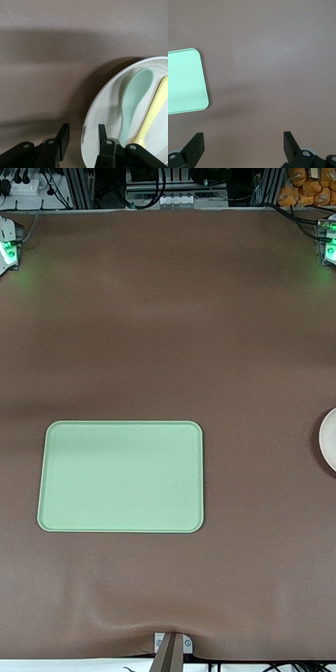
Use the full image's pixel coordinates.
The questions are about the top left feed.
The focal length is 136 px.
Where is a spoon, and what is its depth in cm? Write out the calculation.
Position in the image: (134, 98)
Opposite edges: (120, 129), (145, 68)
Span in pixels = √((145 − 120)² + (129 − 68)²) = 66 px
Real span ≈ 9.0 cm
Depth = focal length × real span / span in pixels = 136 × 9.0 / 66 = 18.5 cm
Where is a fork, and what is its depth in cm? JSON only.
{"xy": [155, 105], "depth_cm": 20.7}
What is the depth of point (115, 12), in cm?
15.2
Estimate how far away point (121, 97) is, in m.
0.186
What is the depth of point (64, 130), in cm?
14.3
